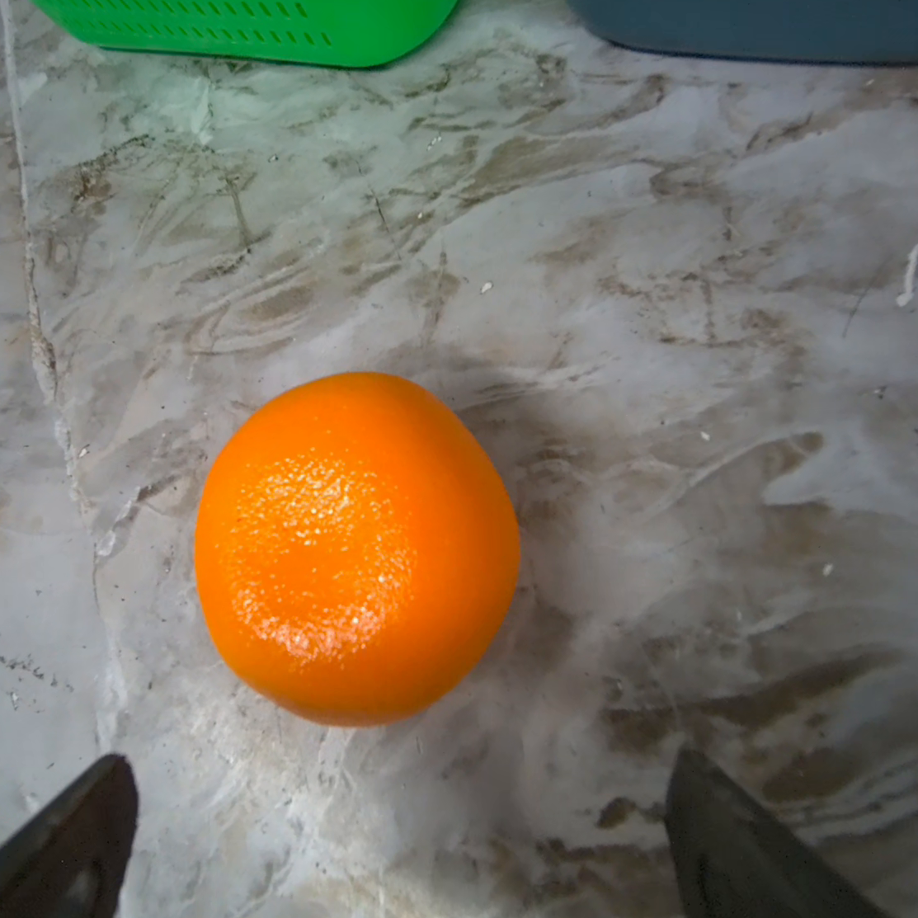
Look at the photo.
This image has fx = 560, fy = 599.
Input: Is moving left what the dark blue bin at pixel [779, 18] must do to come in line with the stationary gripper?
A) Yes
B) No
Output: A
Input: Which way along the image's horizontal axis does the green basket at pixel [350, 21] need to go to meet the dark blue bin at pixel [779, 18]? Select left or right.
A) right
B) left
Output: A
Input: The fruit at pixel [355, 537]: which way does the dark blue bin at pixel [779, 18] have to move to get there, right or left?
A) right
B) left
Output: B
